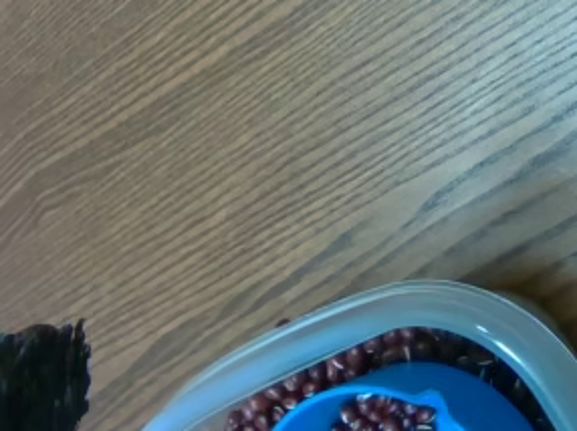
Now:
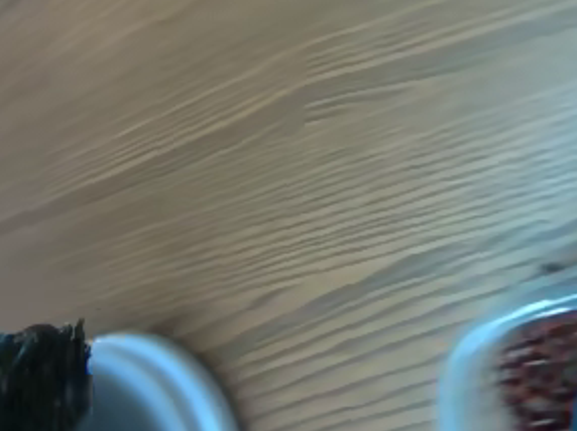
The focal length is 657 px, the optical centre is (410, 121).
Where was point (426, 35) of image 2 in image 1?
[127, 97]
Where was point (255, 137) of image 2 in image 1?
[4, 238]
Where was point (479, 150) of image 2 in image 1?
[199, 211]
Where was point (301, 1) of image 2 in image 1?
[11, 84]
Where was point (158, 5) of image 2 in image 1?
out of view
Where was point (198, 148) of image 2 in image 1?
out of view
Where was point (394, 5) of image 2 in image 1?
[92, 71]
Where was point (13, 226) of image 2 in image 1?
out of view
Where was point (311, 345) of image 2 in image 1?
out of view
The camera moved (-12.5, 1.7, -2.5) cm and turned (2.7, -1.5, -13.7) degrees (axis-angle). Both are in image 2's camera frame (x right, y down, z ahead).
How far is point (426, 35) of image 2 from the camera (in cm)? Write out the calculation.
Match in image 1: (127, 97)
Lens distortion: small
Without the rotation = (127, 97) rotated by (-2.7, 1.5, 13.7) degrees = (158, 64)
Shift in x = 158 - 426 = -268 px
Pixels from centre = 158 - 410 = -252 px
Depth = (focal length * move right - pixels from centre * move ahead) / shift = (657 * (-12.5) - (-252) * (-2.5)) / (-268) = (-8212.5 - 630) / (-268) = -8842.5 / (-268) = 33.0 cm
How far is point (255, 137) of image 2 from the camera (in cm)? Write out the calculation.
Match in image 1: (4, 238)
Lens distortion: small
Without the rotation = (4, 238) rotated by (-2.7, 1.5, 13.7) degrees = (5, 171)
Shift in x = 5 - 255 = -250 px
Pixels from centre = 5 - 410 = -405 px
Depth = (focal length * move right - pixels from centre * move ahead) / shift = (657 * (-12.5) - (-405) * (-2.5)) / (-250) = (-8212.5 - 1012.5) / (-250) = -9225 / (-250) = 36.9 cm
